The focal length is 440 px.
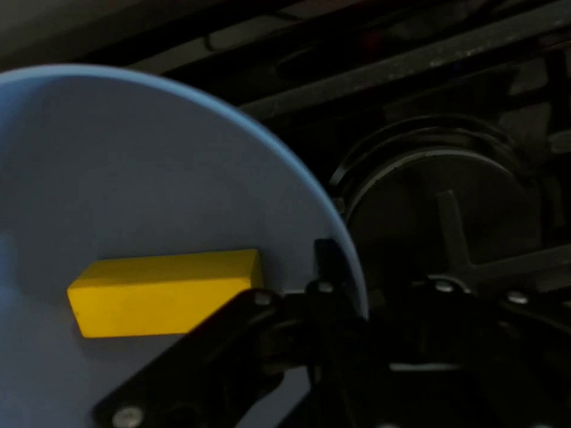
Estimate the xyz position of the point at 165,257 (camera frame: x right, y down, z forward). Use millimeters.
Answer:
(-57, 20, 206)

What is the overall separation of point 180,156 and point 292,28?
0.076 meters

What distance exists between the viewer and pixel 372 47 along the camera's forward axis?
0.648 feet

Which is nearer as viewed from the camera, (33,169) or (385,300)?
(33,169)

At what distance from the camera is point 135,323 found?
0.622ft

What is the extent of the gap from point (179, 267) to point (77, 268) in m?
0.054

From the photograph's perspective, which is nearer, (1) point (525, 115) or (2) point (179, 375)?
(2) point (179, 375)

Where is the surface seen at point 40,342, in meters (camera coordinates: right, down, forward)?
(-0.112, 0.059, 0.198)

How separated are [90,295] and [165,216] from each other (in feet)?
0.152

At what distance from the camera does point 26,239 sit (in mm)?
192

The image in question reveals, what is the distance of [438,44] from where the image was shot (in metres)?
0.173

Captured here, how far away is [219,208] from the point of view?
0.194 meters

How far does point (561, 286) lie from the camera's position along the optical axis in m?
0.212

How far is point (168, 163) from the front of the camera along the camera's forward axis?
0.182m

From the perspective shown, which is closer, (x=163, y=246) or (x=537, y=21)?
(x=537, y=21)

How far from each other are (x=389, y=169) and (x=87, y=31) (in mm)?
156

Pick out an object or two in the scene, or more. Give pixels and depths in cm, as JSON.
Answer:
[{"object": "blue bowl", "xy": [118, 203], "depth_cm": 19.5}]

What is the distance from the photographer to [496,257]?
208 millimetres
